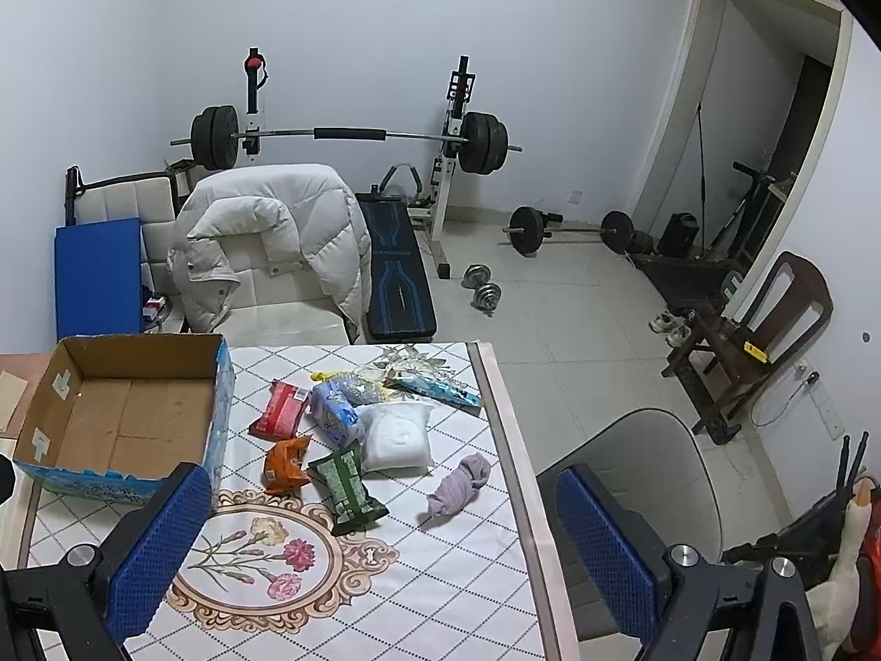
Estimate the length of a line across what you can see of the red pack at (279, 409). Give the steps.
Real size ≈ 9.4 cm
Opposite edges: (269, 438), (289, 384)
Apparent size = sqrt((289 - 269)^2 + (438 - 384)^2) = 58 px
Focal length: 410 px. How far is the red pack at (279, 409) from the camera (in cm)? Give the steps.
Depth = focal length * real size / apparent size = 410 * 9.4 / 58 = 66.4 cm
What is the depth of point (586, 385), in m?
1.73
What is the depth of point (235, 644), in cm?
41.2
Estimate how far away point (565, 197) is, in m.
2.50
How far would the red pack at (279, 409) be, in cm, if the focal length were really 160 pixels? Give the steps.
Depth = focal length * real size / apparent size = 160 * 9.4 / 58 = 25.9 cm
